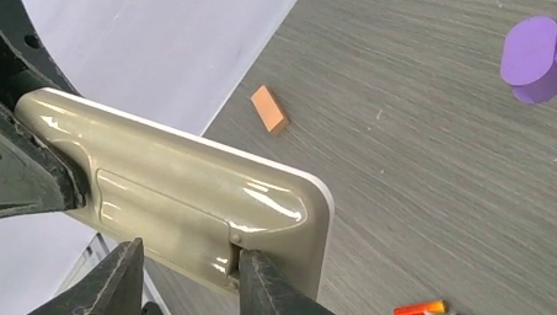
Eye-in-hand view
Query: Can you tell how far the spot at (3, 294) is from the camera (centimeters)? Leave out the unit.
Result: 78.3
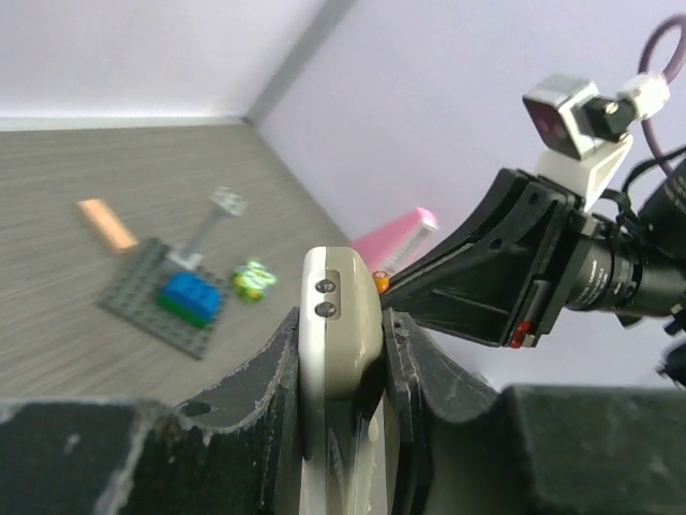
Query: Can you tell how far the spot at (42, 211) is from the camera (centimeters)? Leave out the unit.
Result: 53.3
